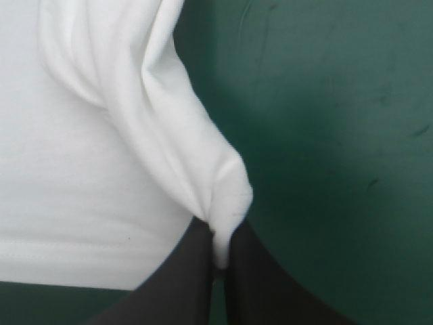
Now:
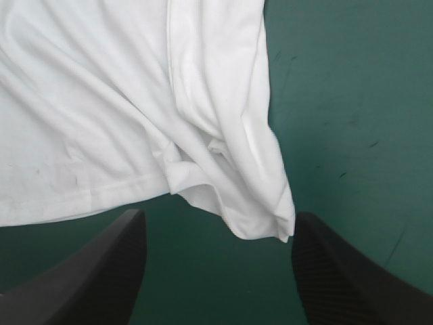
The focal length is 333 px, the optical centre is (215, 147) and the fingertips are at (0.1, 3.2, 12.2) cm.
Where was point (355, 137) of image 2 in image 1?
[388, 122]
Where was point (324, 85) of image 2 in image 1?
[327, 43]
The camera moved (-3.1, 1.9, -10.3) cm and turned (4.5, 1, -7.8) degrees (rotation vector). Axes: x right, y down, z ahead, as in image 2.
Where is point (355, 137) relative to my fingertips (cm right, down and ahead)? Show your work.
Same point in image 1: (388, 122)
Lens distortion: small
Corrected for the turn = (388, 122) rotated by (-4.5, -1, 7.8) degrees = (381, 171)
Shift in y = 171 - 137 = 34 px
Pixels from centre = 171 - 147 = 24 px
Depth = (focal length · move down - pixels from centre · move ahead) / shift = (333 · 1.9 - 24 · (-10.3)) / 34 = (632.7 - (-247.2)) / 34 = 879.9 / 34 = 25.9 cm
Right of the camera = (x - centre x) · depth / focal length = (355 - 215) · 25.9 / 333 = 10.9 cm
Down from the camera = (y - centre y) · depth / focal length = (137 - 147) · 25.9 / 333 = -0.8 cm
From the fingertips = (right, down, depth) - fingertips = (10.9, -0.8, 25.9) - (0.1, 3.2, 12.2) = (10.8, -4.0, 13.7) cm
Between the fingers? no
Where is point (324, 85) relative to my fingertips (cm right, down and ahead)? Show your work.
Same point in image 1: (327, 43)
Lens distortion: small
Corrected for the turn = (327, 43) rotated by (-4.5, -1, 7.8) degrees = (329, 87)
Shift in x = 329 - 324 = 5 px, too small to triangulate
Depth ≈ 26.7 cm
Right of the camera = (x - centre x) · depth / focal length = (324 - 215) · 26.7 / 333 = 8.7 cm
Down from the camera = (y - centre y) · depth / focal length = (85 - 147) · 26.7 / 333 = -5.0 cm
From the fingertips = (right, down, depth) - fingertips = (8.7, -5.0, 26.7) - (0.1, 3.2, 12.2) = (8.6, -8.2, 14.5) cm
Between the fingers? no
